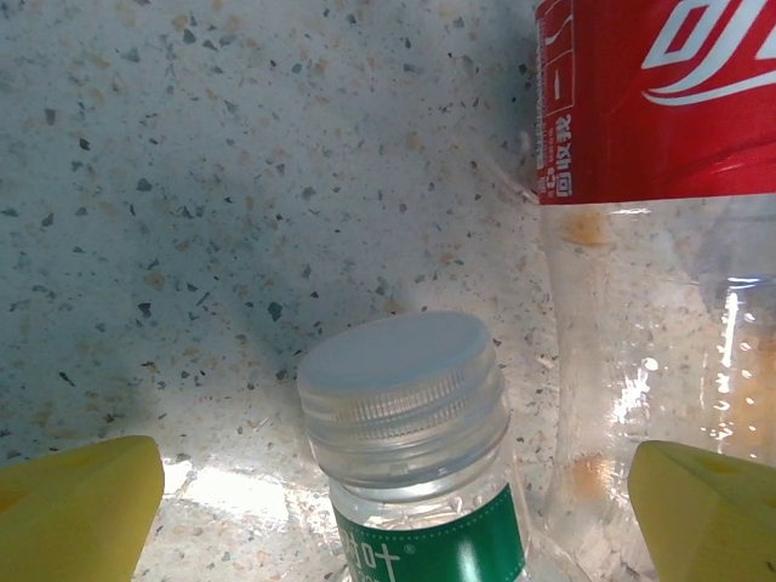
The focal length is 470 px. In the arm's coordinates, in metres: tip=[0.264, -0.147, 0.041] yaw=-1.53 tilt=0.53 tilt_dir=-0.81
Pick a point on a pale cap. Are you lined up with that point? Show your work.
Pale cap: at (408, 386)
Where the gripper would land: (394, 463)
Error right in the image ≈ -0.003 m
Error up in the image ≈ 0.020 m
Image right, in the arm's axes = (cos(yaw), sin(yaw)) = (cos(-1.53), sin(-1.53)) = (0.041, -0.999)
Image up, in the arm's axes = (-sin(yaw), cos(yaw)) = (0.999, 0.041)
Move = error right × image right + error up × image up = -0.003 × (0.041, -0.999) + 0.020 × (0.999, 0.041) = (0.020, 0.004) m
New position = tip + move = (0.264, -0.147) + (0.020, 0.004) = (0.284, -0.143) m
Length of the move = √(0.020² + 0.004²) = 0.02040 m
Lined up (within 0.02 m)? 0.02040 ≥ 0.02, so no
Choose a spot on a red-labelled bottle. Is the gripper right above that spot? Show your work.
Red-labelled bottle: at (655, 97)
Where the gripper would land: (394, 463)
Error right in the image ≈ 0.045 m
Error up in the image ≈ 0.070 m
Image right, in the arm's axes = (cos(yaw), sin(yaw)) = (cos(-1.53), sin(-1.53)) = (0.041, -0.999)
Image up, in the arm's axes = (-sin(yaw), cos(yaw)) = (0.999, 0.041)
Move = error right × image right + error up × image up = 0.045 × (0.041, -0.999) + 0.070 × (0.999, 0.041) = (0.072, -0.042) m
New position = tip + move = (0.264, -0.147) + (0.072, -0.042) = (0.336, -0.189) m
Length of the move = √(0.072² + (-0.042)²) = 0.083 m
Lined up (within 0.02 m)? 0.083 ≥ 0.02, so no
